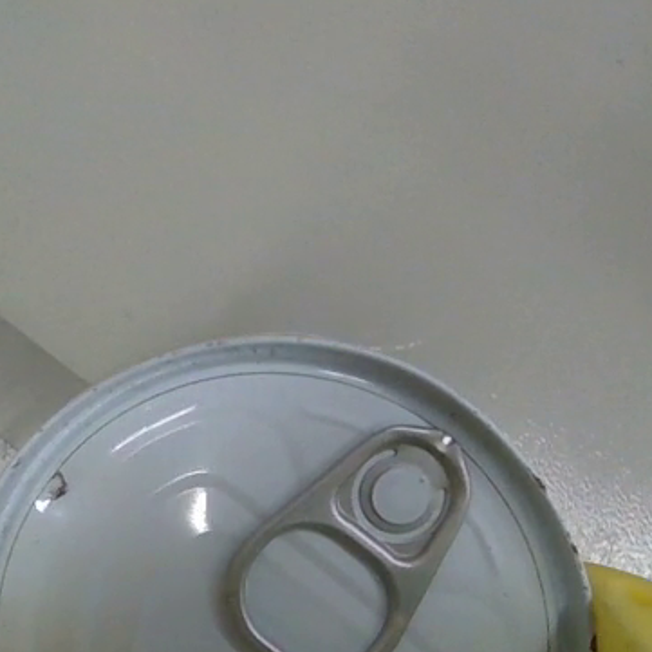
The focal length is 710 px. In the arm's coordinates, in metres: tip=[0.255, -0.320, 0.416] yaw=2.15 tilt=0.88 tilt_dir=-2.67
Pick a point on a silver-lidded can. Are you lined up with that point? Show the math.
Silver-lidded can: at (266, 562)
Spot straight below the gripper: (276, 608)
Offset right in the image ≈ -0.004 m
Offset up in the image ≈ 0.004 m
Image right, in the arm's axes = (cos(yaw), sin(yaw)) = (cos(2.15), sin(2.15)) = (-0.547, 0.837)
Image up, in the arm's axes = (-sin(yaw), cos(yaw)) = (-0.837, -0.547)
Move = offset right * image right + offset up * image up = -0.004 * (-0.547, 0.837) + 0.004 * (-0.837, -0.547) = (-0.001, -0.006) m
Target = tip + move = (0.255, -0.320) + (-0.001, -0.006) = (0.254, -0.326) m
Length of the move = sqrt((-0.001)^2 + (-0.006)^2) = 0.006 m
Lined up (within 0.02 m)? 0.006 < 0.02, so yes
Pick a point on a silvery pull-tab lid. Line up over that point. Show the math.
Silvery pull-tab lid: at (391, 502)
Spot straight below the gripper: (276, 608)
Offset right in the image ≈ 0.010 m
Offset up in the image ≈ 0.010 m
Image right, in the arm's axes = (cos(yaw), sin(yaw)) = (cos(2.15), sin(2.15)) = (-0.547, 0.837)
Image up, in the arm's axes = (-sin(yaw), cos(yaw)) = (-0.837, -0.547)
Move = offset right * image right + offset up * image up = 0.010 * (-0.547, 0.837) + 0.010 * (-0.837, -0.547) = (-0.014, 0.003) m
Target = tip + move = (0.255, -0.320) + (-0.014, 0.003) = (0.241, -0.317) m
Length of the move = sqrt((-0.014)^2 + 0.003^2) = 0.014 m
Lined up before the move (within 0.02 m)? 0.014 < 0.02, so yes
